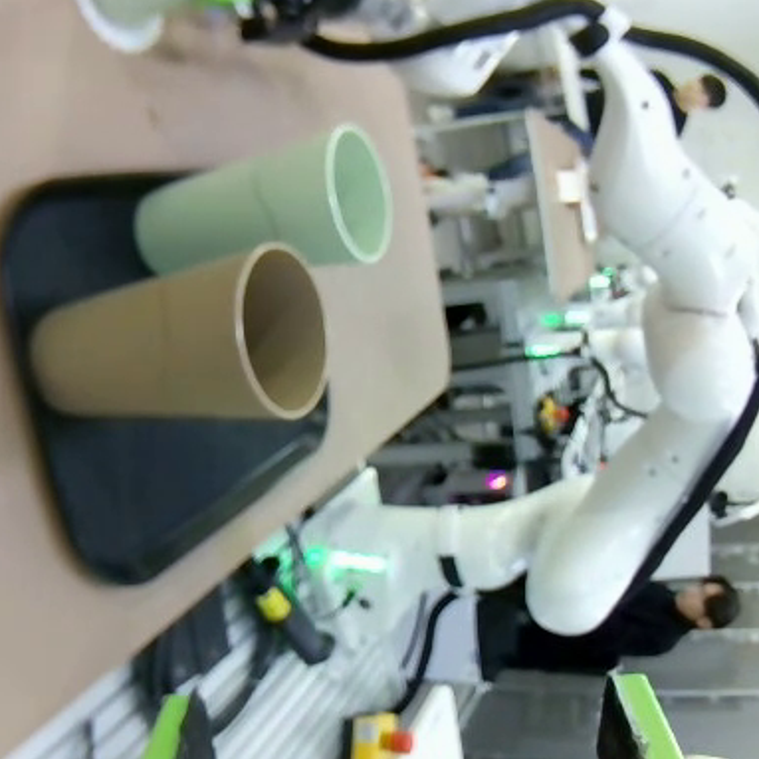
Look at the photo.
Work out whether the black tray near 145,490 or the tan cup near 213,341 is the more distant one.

The black tray is deeper.

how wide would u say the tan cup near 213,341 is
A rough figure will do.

Something like 3 in.

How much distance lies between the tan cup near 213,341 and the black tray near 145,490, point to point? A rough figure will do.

Best guess: 8 in.

